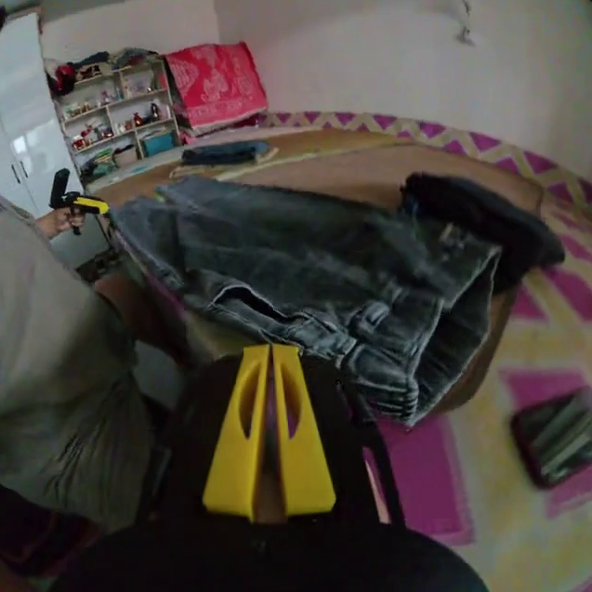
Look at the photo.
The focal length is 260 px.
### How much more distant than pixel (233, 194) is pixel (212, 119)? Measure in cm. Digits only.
179

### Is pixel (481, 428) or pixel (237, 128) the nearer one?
pixel (481, 428)

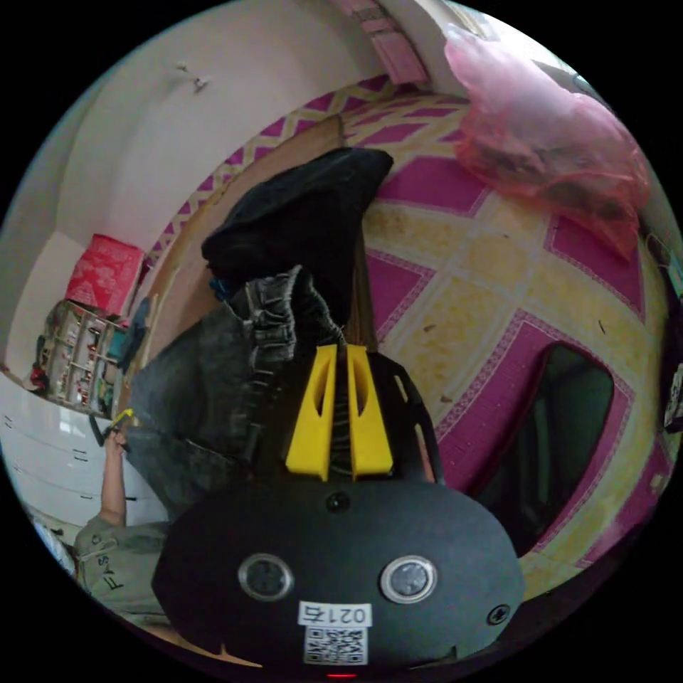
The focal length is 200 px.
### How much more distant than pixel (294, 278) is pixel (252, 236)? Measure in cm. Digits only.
5

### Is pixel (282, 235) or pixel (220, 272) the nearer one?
pixel (282, 235)

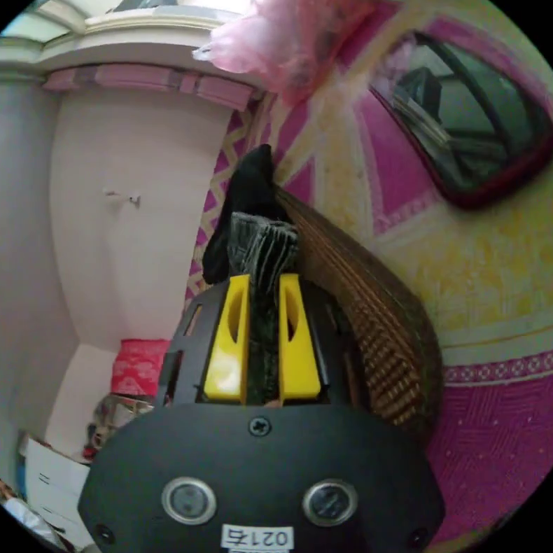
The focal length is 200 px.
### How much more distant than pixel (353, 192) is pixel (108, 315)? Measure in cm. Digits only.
217

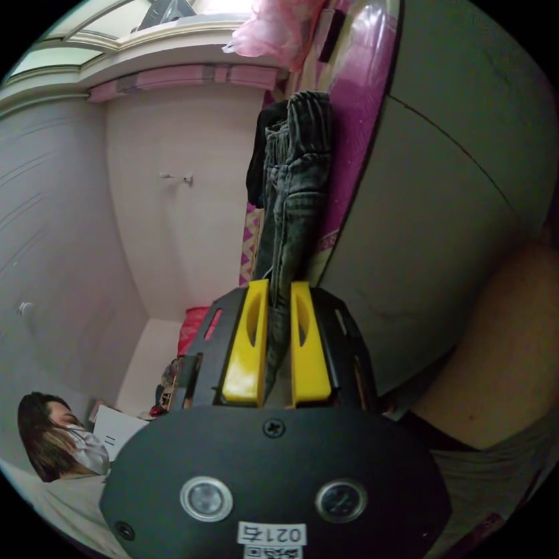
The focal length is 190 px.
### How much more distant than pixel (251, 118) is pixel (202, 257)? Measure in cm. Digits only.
117

